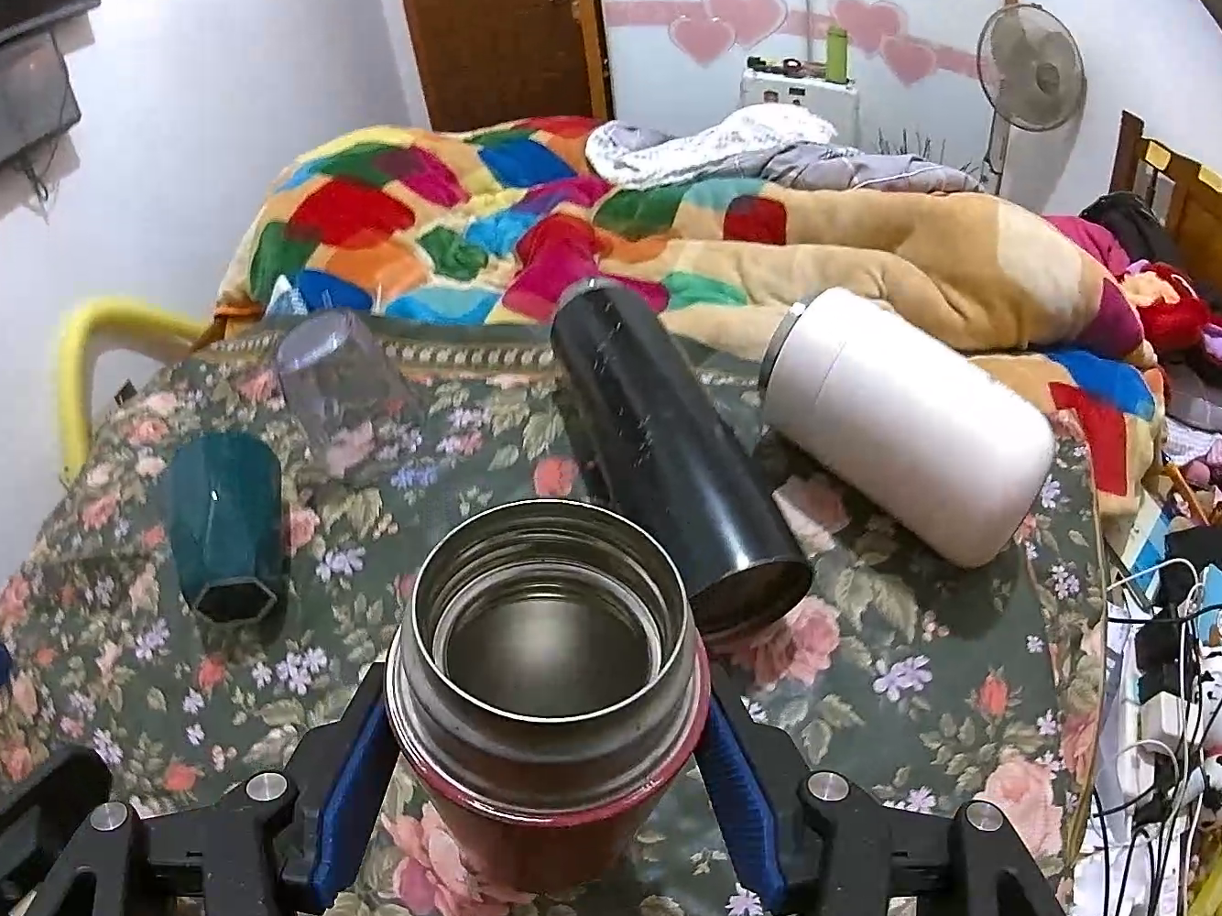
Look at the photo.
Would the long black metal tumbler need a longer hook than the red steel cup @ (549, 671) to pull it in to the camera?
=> Yes
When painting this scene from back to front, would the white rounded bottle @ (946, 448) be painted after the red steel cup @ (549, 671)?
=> No
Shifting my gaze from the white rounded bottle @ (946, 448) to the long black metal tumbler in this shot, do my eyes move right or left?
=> Left
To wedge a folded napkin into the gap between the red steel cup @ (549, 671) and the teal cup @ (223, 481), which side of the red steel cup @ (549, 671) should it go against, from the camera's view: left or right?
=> Left
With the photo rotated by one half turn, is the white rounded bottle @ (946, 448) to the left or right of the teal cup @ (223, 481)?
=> Left
